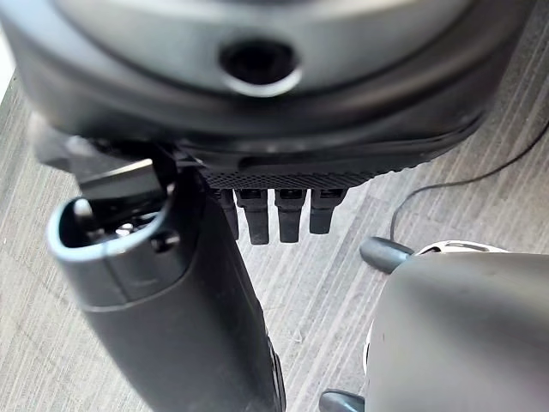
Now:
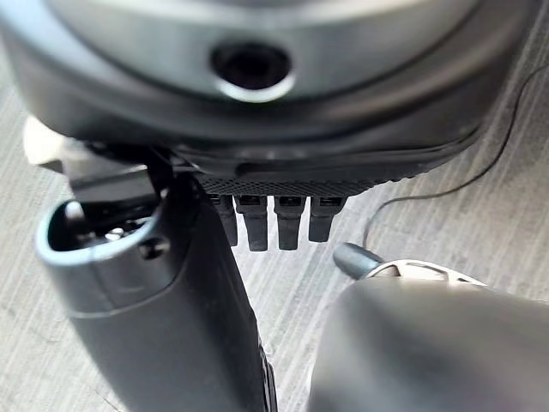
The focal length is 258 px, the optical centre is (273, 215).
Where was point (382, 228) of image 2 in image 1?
[413, 217]
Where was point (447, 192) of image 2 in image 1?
[483, 177]
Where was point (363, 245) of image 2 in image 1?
[390, 237]
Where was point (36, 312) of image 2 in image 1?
hidden
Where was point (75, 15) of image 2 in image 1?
moved
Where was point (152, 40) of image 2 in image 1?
moved
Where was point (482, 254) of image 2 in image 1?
[523, 243]
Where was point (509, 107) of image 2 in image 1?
out of view
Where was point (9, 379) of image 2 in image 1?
[64, 361]
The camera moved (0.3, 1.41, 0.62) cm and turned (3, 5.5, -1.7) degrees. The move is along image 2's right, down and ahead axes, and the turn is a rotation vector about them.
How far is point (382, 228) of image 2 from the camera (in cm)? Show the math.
In image 1: (413, 217)
Lens distortion: small
Corrected for the turn = (413, 217) rotated by (-3, -5.5, 1.7) degrees = (382, 234)
Parallax in y = 234 - 228 = 6 px, too small to triangulate
Depth by eye: about 58.4 cm
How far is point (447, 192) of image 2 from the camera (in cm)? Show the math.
In image 1: (483, 177)
Lens distortion: small
Corrected for the turn = (483, 177) rotated by (-3, -5.5, 1.7) degrees = (444, 198)
Parallax in y = 198 - 192 = 6 px, too small to triangulate
Depth by eye: about 56.7 cm
